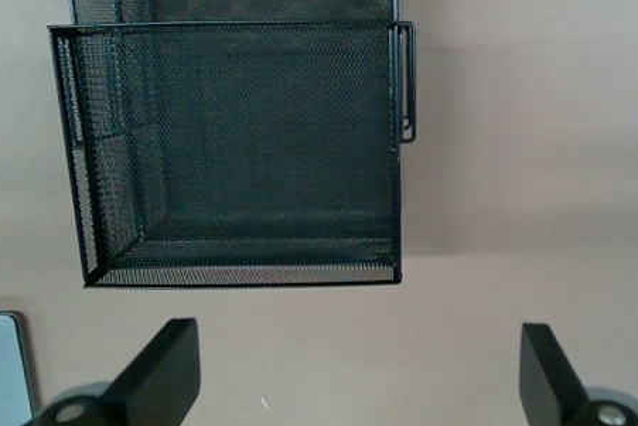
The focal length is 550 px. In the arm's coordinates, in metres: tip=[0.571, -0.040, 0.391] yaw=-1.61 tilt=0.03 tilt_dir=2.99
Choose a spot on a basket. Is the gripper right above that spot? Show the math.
Basket: pixel (235, 60)
Where the gripper would land: (387, 139)
Gap right in the picture ≈ -0.146 m
Gap up in the picture ≈ 0.079 m
Picture right, in the arm's axes = (cos(yaw), sin(yaw)) = (cos(-1.61), sin(-1.61)) = (-0.039, -0.999)
Picture up, in the arm's axes = (-sin(yaw), cos(yaw)) = (0.999, -0.039)
Move = gap right × picture right + gap up × picture up = -0.146 × (-0.039, -0.999) + 0.079 × (0.999, -0.039) = (0.085, 0.143) m
Target = tip + move = (0.571, -0.040) + (0.085, 0.143) = (0.656, 0.103) m
Distance to move = √(0.085² + 0.143²) = 0.166 m
Lined up (within 0.02 m)? 0.166 ≥ 0.02, so no
